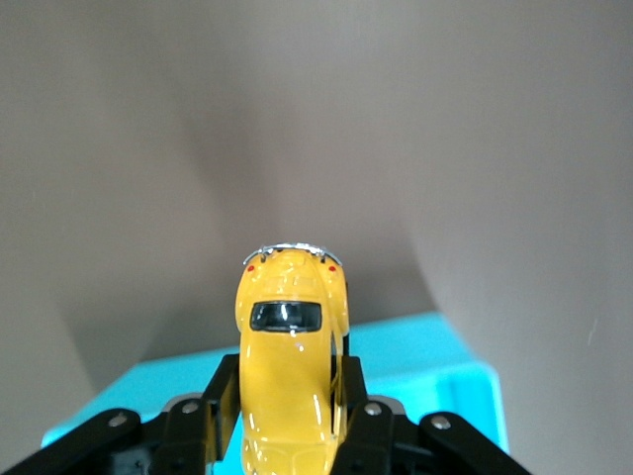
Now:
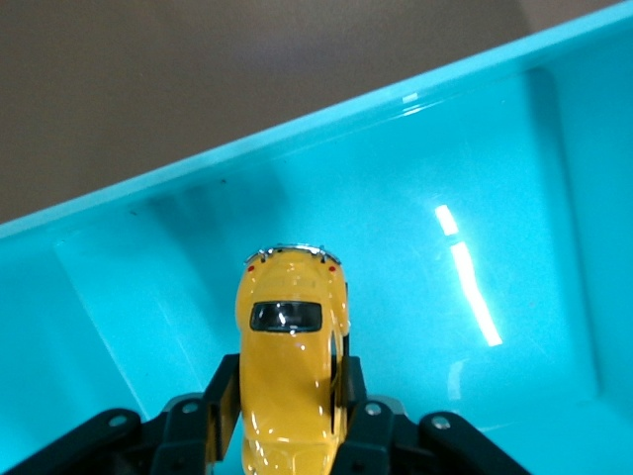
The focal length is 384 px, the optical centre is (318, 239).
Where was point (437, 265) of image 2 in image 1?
hidden
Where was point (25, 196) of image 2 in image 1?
[124, 346]
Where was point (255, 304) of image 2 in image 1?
moved
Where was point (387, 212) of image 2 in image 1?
hidden
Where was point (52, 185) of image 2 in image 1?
[141, 342]
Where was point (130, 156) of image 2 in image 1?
[189, 333]
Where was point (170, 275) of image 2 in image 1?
hidden
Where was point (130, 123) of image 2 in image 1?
[191, 315]
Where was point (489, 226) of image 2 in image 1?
[402, 398]
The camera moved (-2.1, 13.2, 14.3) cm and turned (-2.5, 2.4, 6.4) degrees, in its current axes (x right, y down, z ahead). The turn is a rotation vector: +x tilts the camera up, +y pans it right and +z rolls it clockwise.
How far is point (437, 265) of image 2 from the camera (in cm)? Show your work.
Match in image 1: hidden, so can't triangulate
Depth by eye ≈ 23.0 cm
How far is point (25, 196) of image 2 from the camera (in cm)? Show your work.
Match in image 1: (124, 346)
Lens distortion: small
Without the rotation = (124, 346) rotated by (2.5, -2.4, -6.4) degrees = (118, 352)
Parallax in y = 352 - 196 = 156 px
Pixels from centre = 352 - 239 = 113 px
Depth = (focal length · move down - pixels from centre · move ahead) / parallax = (384 · 13.2 - 113 · 14.3) / 156 = (5068.8 - 1615.9) / 156 = 3452.9 / 156 = 22.1 cm
